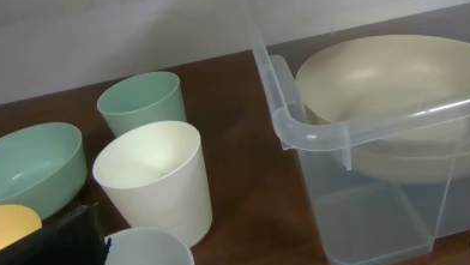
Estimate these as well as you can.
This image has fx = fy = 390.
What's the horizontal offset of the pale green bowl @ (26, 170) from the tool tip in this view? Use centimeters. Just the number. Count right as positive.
-28.7
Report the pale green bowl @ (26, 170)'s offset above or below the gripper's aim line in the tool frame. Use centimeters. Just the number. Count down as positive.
19.2
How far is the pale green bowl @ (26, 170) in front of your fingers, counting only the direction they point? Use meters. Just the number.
0.262
